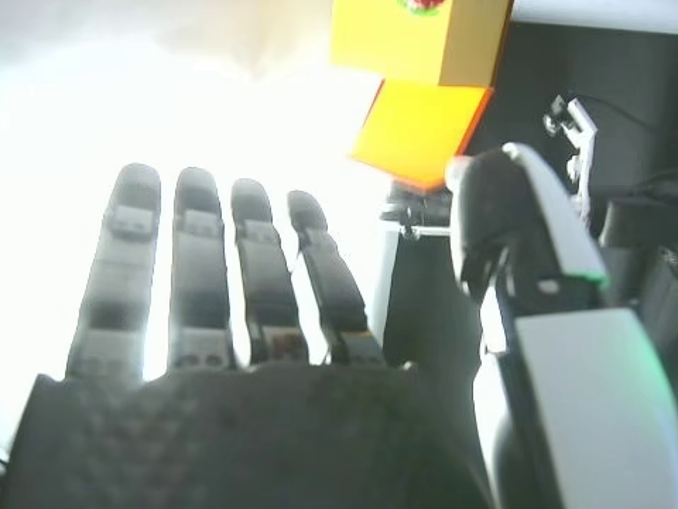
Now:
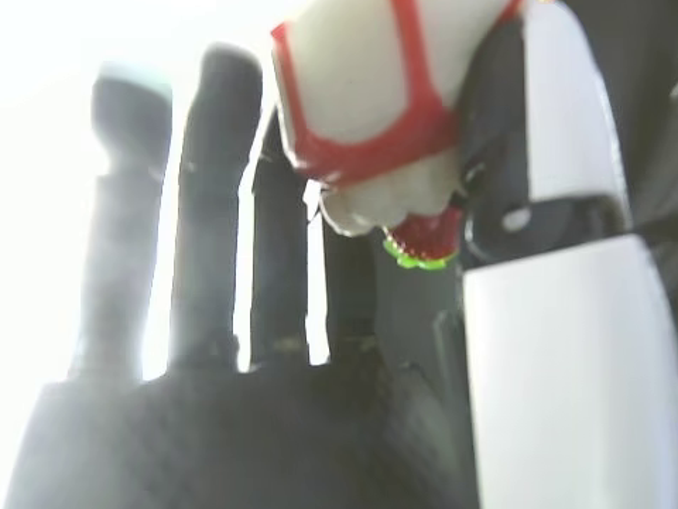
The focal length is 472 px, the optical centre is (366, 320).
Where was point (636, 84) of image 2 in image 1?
[650, 125]
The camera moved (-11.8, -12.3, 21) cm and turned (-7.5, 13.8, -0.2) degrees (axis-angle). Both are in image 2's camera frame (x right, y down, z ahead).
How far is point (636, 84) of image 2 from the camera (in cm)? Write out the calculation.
In image 1: (650, 125)
Lens distortion: small
Without the rotation = (650, 125) rotated by (7.5, -13.8, 0.2) degrees = (525, 75)
Shift in x = 525 - 636 = -111 px
Pixels from centre = 525 - 366 = 159 px
Depth = (focal length * move right - pixels from centre * move ahead) / shift = (472 * (-11.8) - 159 * 21) / (-111) = (-5569.6 - 3339) / (-111) = -8908.6 / (-111) = 80.3 cm
